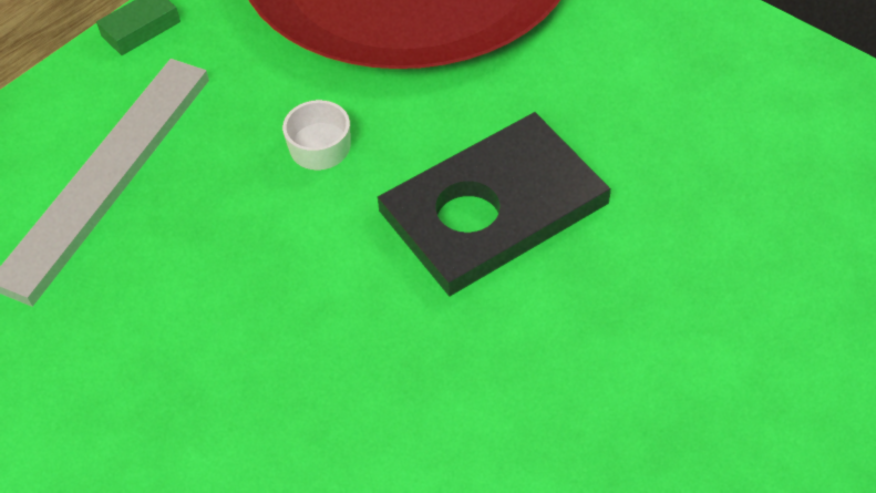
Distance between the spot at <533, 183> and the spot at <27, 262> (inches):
13.5 inches
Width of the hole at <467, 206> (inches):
1.7 inches
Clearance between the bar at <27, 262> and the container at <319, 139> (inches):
3.4 inches
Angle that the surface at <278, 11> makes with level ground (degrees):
24°
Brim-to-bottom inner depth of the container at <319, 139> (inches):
0.8 inches
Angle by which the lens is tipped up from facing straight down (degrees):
36°
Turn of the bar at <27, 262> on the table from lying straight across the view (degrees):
65°
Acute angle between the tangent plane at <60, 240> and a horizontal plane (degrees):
0°
